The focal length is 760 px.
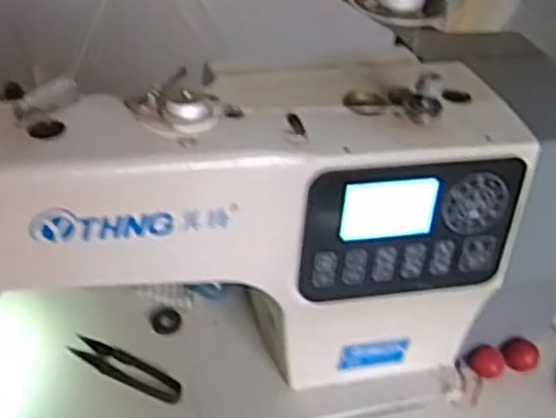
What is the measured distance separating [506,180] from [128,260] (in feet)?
0.808

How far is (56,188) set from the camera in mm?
417

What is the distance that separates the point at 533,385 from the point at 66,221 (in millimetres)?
397

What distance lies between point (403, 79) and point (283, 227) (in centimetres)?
13.6

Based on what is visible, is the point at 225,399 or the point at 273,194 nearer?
the point at 273,194

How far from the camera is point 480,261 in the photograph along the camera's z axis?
0.533 m

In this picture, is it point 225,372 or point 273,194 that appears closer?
point 273,194

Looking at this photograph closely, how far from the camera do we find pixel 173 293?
63.9 cm

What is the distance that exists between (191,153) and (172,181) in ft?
0.069

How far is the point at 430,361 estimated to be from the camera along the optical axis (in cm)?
62.7

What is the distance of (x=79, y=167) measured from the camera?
416mm

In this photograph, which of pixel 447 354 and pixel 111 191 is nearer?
pixel 111 191

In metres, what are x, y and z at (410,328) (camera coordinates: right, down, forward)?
(0.100, 0.090, 0.589)

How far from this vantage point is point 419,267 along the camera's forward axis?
1.709 ft

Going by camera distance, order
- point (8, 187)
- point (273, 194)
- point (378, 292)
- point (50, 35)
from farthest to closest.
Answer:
point (50, 35), point (378, 292), point (273, 194), point (8, 187)

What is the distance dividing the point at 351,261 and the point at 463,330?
0.153m

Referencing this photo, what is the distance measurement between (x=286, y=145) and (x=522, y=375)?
307 mm

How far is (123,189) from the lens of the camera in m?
0.429

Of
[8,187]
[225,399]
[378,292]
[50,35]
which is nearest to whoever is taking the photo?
[8,187]

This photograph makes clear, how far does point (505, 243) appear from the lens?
0.533 metres

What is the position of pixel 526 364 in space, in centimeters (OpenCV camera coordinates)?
(19.8, 12.3, 62.8)

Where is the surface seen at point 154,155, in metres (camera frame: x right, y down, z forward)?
(-0.072, -0.031, 0.433)

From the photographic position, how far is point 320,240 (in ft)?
1.597
